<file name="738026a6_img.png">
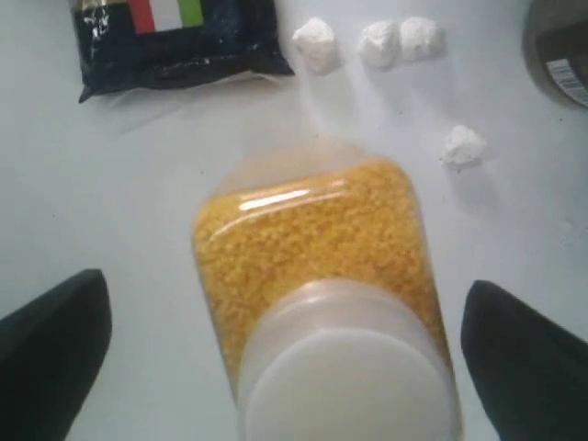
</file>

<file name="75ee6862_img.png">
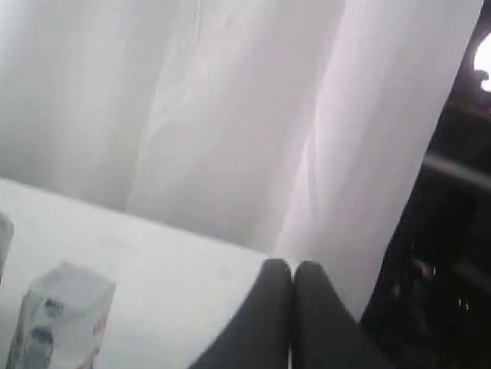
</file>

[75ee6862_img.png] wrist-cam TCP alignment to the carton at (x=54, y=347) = left by 15.3 cm / down by 16.3 cm
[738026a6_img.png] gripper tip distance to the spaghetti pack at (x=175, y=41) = 14.5 cm
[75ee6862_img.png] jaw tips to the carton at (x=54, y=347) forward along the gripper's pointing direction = 17.9 cm
